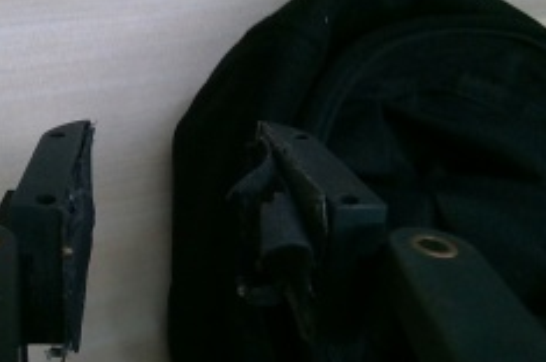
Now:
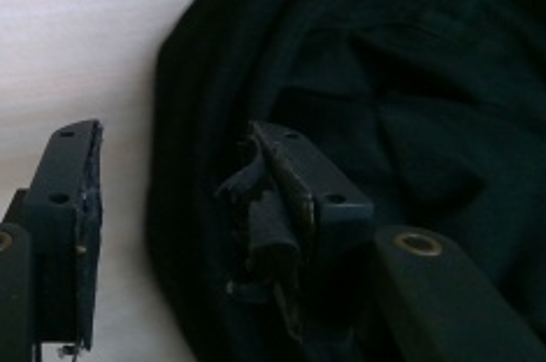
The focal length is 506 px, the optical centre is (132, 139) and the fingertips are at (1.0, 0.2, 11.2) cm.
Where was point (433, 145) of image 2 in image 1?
[504, 237]
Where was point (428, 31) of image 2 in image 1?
[467, 97]
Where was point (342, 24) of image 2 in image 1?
[375, 94]
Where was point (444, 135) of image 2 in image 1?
[516, 226]
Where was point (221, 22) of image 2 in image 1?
[246, 101]
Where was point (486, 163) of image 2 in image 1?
out of view
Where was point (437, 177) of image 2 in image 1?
[514, 276]
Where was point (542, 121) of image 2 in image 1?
out of view
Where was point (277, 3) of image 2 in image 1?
[306, 78]
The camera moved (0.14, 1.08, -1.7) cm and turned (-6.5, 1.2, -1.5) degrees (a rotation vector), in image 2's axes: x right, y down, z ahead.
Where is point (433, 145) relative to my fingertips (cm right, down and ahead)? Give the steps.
Same point in image 1: (504, 237)
Lens distortion: small
Corrected for the turn = (504, 237) rotated by (6.5, -1.2, 1.5) degrees = (480, 187)
Shift in x = 480 - 433 = 47 px
Pixels from centre = 480 - 132 = 348 px
Depth = (focal length * move right - pixels from centre * move ahead) / shift = (506 * 0.14 - 348 * (-1.7)) / 47 = (70.84 - (-591.6)) / 47 = 662.44 / 47 = 14.1 cm
Right of the camera = (x - centre x) * depth / focal length = (433 - 132) * 14.1 / 506 = 8.4 cm
Down from the camera = (y - centre y) * depth / focal length = (145 - 139) * 14.1 / 506 = 0.2 cm
From the fingertips = (right, down, depth) - fingertips = (8.4, 0.2, 14.1) - (1.0, 0.2, 11.2) = (7.4, 0.0, 2.9) cm
Is that point where the fingertips would close? no
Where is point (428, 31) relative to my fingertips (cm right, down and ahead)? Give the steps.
Same point in image 1: (467, 97)
Lens distortion: small
Corrected for the turn = (467, 97) rotated by (6.5, -1.2, 1.5) degrees = (459, 48)
Shift in x = 459 - 428 = 31 px
Pixels from centre = 459 - 132 = 327 px
Depth = (focal length * move right - pixels from centre * move ahead) / shift = (506 * 0.14 - 327 * (-1.7)) / 31 = (70.84 - (-555.9)) / 31 = 626.74 / 31 = 20.2 cm
Right of the camera = (x - centre x) * depth / focal length = (428 - 132) * 20.2 / 506 = 11.8 cm
Down from the camera = (y - centre y) * depth / focal length = (31 - 139) * 20.2 / 506 = -4.3 cm
From the fingertips = (right, down, depth) - fingertips = (11.8, -4.3, 20.2) - (1.0, 0.2, 11.2) = (10.8, -4.5, 9.0) cm
Is that point where the fingertips would close? no
